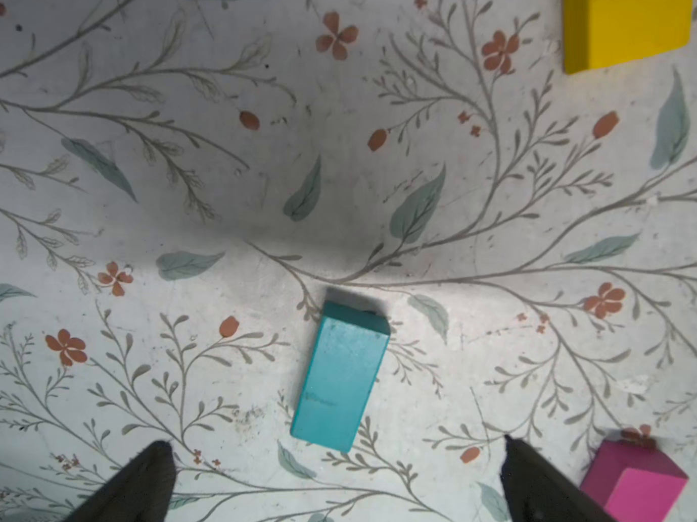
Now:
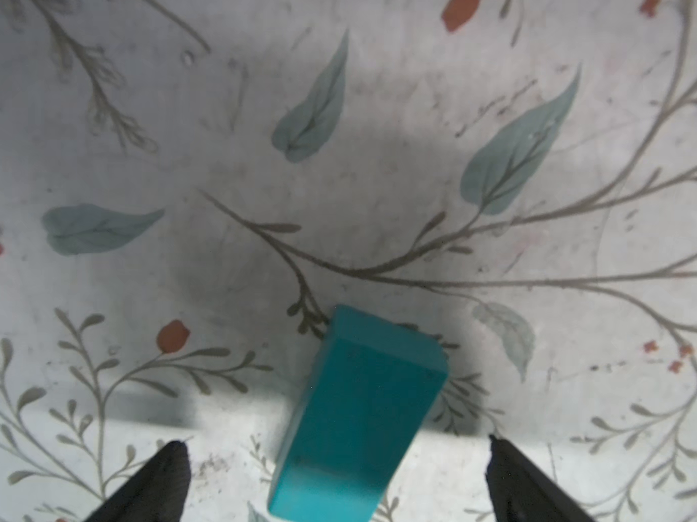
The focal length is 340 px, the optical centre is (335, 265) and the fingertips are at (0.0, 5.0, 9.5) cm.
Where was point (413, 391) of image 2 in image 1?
[373, 350]
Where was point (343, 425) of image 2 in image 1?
[332, 372]
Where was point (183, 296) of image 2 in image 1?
[235, 301]
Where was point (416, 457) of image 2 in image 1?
[385, 401]
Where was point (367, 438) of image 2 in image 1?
[347, 380]
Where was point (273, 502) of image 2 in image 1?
[293, 427]
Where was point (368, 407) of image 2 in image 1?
[346, 359]
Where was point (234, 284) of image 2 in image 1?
[265, 292]
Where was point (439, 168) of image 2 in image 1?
[376, 219]
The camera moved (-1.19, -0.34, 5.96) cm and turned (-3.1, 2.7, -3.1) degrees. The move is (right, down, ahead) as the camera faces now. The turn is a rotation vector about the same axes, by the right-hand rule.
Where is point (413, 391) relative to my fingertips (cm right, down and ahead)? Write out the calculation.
Match in image 1: (373, 350)
Lens distortion: small
Without the rotation = (373, 350) rotated by (3.1, -2.7, 3.1) degrees = (352, 332)
Disparity in x = 352 - 413 = -61 px
Pixels from centre = 352 - 335 = 17 px
Depth = (focal length × move right - pixels from centre × move ahead) / disparity = (340 × (-1.19) - 17 × 5.96) / (-61) = (-404.6 - 101.32) / (-61) = -505.92 / (-61) = 8.3 cm
Right of the camera ≈ 1.9 cm
Down from the camera ≈ 2.9 cm
Offset = (right, down, depth) - fingertips = (1.9, 2.9, 8.3) - (0.0, 5.0, 9.5) = (1.9, -2.1, -1.2) cm
Between the fingers? no
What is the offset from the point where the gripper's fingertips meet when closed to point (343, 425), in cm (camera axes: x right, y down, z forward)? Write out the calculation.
Match in image 1: (332, 372)
Lens distortion: small
Without the rotation = (332, 372) rotated by (3.1, -2.7, 3.1) degrees = (311, 352)
Disparity in y = 352 - 425 = -73 px
Pixels from centre = 352 - 265 = 87 px
Depth = (focal length × move down - pixels from centre × move ahead) / disparity = (340 × (-0.34) - 87 × 5.96) / (-73) = (-115.6 - 518.52) / (-73) = -634.12 / (-73) = 8.7 cm
Right of the camera ≈ 0.2 cm
Down from the camera ≈ 3.9 cm
Offset = (right, down, depth) - fingertips = (0.2, 3.9, 8.7) - (0.0, 5.0, 9.5) = (0.2, -1.1, -0.8) cm
Between the fingers? maybe
